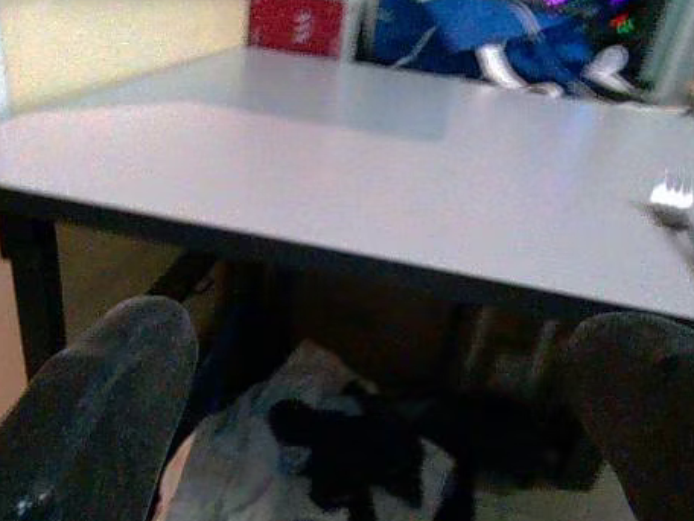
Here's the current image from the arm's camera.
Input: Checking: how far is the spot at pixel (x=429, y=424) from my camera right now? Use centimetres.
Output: About 89.8 cm.
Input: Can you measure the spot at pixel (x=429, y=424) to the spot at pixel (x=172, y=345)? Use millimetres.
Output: Estimated: 854 mm.
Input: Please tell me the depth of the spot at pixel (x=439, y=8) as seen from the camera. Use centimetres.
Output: I'd say 98.7 cm.
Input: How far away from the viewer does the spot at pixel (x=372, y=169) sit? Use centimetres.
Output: Somewhere near 47.0 cm.
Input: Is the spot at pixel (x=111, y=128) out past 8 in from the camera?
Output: yes
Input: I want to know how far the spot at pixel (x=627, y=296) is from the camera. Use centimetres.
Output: It's about 33.8 cm away.
